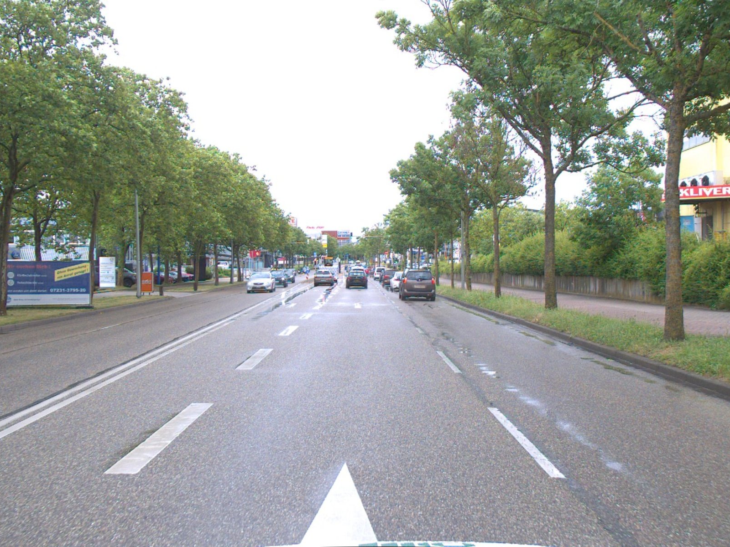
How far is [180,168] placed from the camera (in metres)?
40.3

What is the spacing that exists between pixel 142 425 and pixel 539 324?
1462 cm

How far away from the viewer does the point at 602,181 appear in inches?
1288

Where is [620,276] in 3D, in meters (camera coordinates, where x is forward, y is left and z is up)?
(31.30, -10.93, -0.11)

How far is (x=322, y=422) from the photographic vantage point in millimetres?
7582

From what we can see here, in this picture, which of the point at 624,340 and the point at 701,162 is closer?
the point at 624,340

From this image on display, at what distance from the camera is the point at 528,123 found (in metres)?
22.7

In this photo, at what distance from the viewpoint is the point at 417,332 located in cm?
1829

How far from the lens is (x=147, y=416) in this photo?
7.84 metres

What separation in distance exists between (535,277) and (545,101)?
28250 mm

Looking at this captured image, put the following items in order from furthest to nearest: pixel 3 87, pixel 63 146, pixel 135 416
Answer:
1. pixel 63 146
2. pixel 3 87
3. pixel 135 416

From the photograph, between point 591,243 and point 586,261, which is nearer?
point 591,243

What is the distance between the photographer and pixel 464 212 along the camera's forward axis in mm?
42916

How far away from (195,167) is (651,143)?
96.0 ft

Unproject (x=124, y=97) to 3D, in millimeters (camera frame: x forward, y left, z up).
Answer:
(27799, 9013, 6300)

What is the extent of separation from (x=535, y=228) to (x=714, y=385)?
149 feet

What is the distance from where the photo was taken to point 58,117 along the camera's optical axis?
2435cm

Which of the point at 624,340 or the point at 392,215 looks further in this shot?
the point at 392,215

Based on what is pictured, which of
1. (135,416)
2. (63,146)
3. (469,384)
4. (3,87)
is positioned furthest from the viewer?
(63,146)

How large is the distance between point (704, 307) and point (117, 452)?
21.7m

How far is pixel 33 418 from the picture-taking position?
304 inches

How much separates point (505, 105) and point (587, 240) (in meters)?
14.1

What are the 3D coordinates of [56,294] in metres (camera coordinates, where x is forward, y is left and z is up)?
(31.28, 12.98, -0.83)
